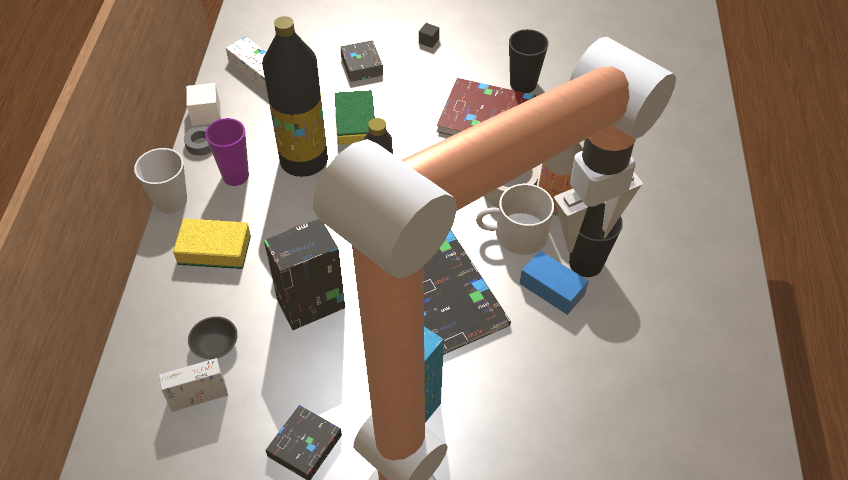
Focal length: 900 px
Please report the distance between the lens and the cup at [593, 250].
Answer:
approximately 1.41 meters
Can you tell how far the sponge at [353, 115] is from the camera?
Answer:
approximately 1.66 meters
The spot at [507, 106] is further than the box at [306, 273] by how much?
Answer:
approximately 0.38 meters
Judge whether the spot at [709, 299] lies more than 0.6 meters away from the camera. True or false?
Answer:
true
